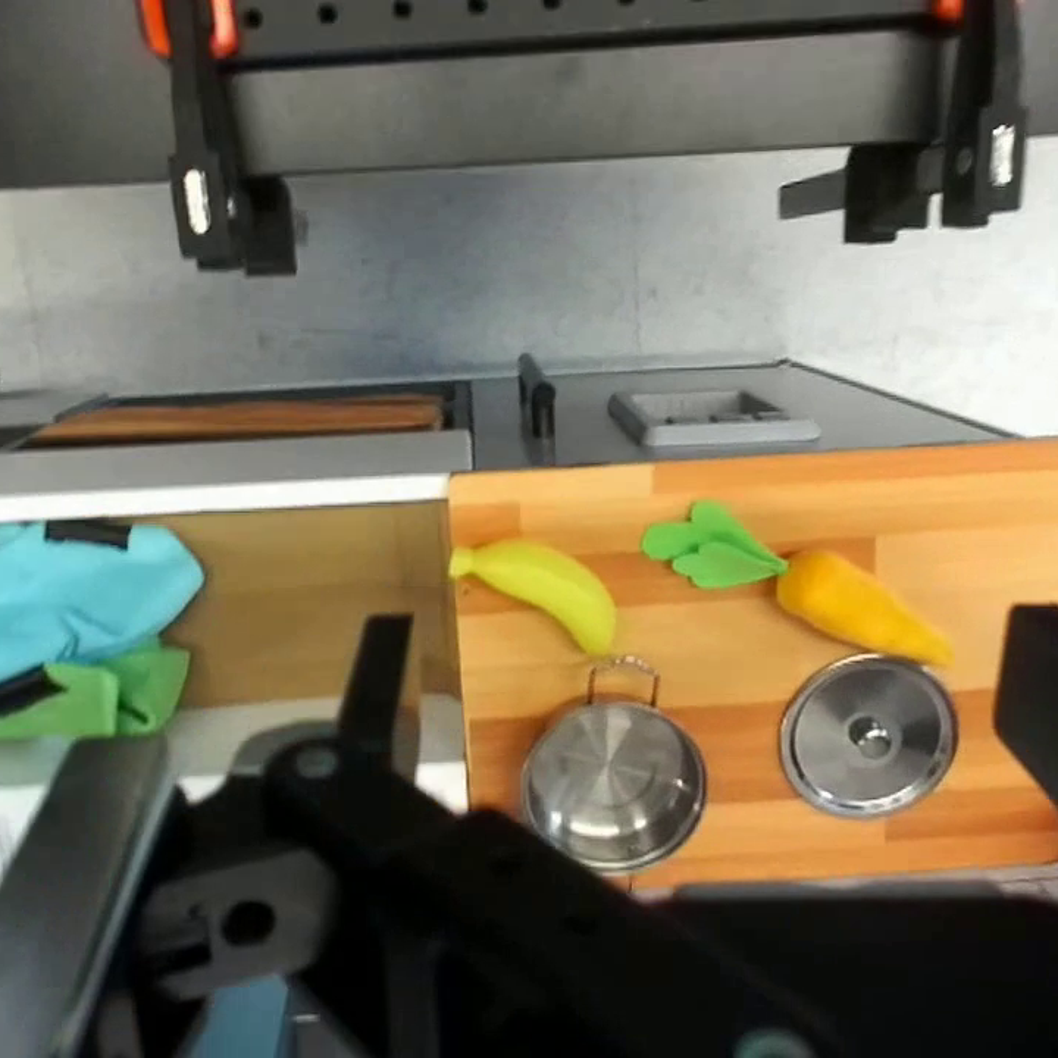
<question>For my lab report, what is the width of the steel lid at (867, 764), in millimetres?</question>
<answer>The steel lid at (867, 764) is approximately 96 millimetres in width.</answer>
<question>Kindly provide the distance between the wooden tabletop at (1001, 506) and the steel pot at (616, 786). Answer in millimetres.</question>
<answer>The wooden tabletop at (1001, 506) and the steel pot at (616, 786) sit about 254 millimetres from each other.</answer>
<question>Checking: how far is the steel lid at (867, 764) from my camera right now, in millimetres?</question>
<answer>The steel lid at (867, 764) is at a depth of 598 millimetres.</answer>
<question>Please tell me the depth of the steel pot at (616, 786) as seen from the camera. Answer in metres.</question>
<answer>The camera sees the steel pot at (616, 786) at a depth of 0.594 metres.</answer>
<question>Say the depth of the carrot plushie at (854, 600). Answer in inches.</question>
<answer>Along the camera's viewing axis, the carrot plushie at (854, 600) is 21.6 inches out.</answer>
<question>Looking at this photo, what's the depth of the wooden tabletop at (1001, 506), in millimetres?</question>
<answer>The wooden tabletop at (1001, 506) lies at roughly 567 millimetres from the camera.</answer>
